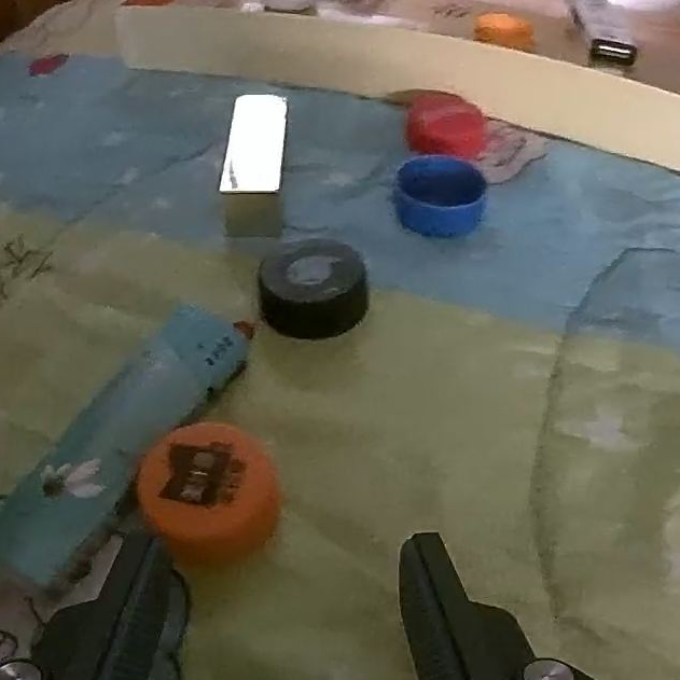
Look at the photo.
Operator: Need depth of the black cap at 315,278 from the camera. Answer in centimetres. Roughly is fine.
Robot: 17 cm
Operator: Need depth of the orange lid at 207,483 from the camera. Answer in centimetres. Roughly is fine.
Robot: 14 cm
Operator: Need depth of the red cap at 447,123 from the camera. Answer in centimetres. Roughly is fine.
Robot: 23 cm
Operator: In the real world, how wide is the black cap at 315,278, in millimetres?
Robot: 29 mm
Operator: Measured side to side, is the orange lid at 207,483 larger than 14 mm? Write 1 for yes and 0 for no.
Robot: 1
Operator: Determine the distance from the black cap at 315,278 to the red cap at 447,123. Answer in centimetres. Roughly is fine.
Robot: 10 cm
